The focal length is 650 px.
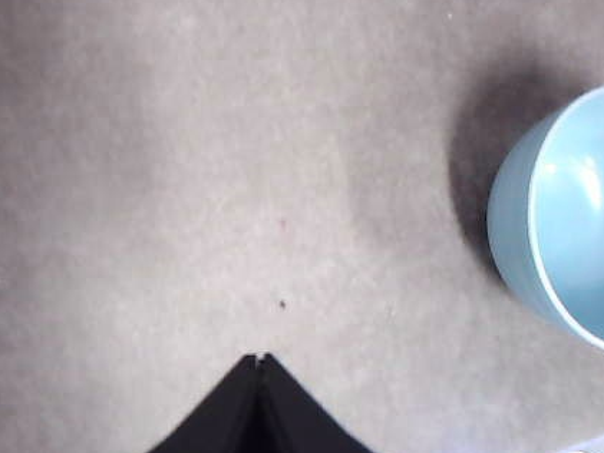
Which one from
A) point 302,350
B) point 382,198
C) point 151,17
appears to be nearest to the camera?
point 151,17

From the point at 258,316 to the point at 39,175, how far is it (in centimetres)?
10.8

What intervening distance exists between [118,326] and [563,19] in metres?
0.28

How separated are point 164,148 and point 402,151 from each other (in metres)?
0.12

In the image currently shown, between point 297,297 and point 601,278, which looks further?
point 601,278

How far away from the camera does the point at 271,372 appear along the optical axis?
0.394ft

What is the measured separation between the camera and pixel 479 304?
0.34m

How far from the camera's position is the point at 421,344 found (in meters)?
0.32

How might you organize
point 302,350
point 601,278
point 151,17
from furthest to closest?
point 601,278 → point 302,350 → point 151,17

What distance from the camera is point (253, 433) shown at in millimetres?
107

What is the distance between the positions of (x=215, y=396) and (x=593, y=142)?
297mm

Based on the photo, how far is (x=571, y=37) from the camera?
1.216 feet

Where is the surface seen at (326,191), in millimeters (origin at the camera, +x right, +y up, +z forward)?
(11, 16, 302)

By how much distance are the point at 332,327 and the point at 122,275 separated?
0.10 metres

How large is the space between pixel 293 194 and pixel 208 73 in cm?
6.4

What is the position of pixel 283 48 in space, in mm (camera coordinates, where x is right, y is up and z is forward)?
(-9, 81, 296)

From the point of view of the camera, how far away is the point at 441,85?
13.08 inches

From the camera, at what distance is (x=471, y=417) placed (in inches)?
12.93

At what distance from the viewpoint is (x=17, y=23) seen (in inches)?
9.82

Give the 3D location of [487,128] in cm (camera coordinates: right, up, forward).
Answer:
(9.4, 5.0, 34.3)

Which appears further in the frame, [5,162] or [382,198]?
[382,198]

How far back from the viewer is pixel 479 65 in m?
0.34

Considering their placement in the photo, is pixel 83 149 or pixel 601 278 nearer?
pixel 83 149
